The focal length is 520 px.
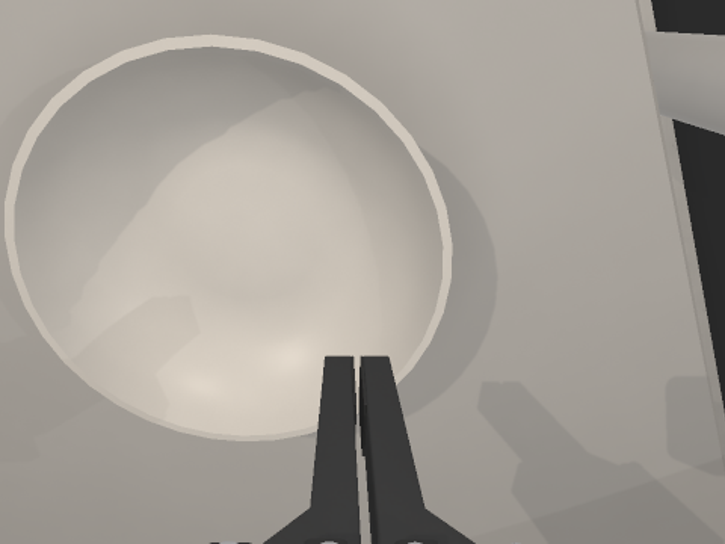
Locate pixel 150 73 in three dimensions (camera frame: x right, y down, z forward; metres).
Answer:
(-0.064, -0.060, 0.153)

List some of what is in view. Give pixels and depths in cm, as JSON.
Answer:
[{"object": "bowl", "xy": [224, 233], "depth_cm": 20.2}]

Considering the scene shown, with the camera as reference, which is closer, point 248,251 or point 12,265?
point 12,265

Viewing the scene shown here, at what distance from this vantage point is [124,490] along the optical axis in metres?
0.267

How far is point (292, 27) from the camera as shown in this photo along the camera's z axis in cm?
17.4

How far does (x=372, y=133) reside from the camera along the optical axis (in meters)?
0.168

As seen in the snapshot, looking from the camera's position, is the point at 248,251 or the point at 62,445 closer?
the point at 248,251

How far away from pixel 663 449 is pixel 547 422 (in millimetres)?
63

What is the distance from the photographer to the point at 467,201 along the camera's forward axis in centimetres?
20.5

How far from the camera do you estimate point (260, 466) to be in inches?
10.37

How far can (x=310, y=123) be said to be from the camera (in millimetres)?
177

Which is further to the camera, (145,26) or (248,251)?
(248,251)

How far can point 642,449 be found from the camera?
0.268m

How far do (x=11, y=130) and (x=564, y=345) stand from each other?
0.789ft

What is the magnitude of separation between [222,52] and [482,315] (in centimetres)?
14.8

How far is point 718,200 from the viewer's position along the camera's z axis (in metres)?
0.884

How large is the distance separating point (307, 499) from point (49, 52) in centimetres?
23.6

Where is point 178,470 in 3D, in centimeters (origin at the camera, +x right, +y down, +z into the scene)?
(-9.5, 10.3, 26.3)
